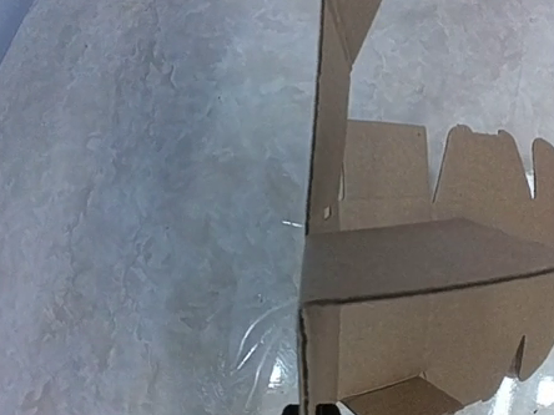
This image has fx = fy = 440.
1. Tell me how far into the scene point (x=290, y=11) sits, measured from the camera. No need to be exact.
approximately 0.42 metres
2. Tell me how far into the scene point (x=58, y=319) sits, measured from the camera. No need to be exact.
approximately 0.37 metres
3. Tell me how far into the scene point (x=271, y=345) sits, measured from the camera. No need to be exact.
approximately 0.34 metres
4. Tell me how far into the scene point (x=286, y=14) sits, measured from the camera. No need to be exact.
approximately 0.42 metres
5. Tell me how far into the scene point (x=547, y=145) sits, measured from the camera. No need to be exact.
approximately 0.35 metres
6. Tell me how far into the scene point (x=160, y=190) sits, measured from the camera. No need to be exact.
approximately 0.39 metres
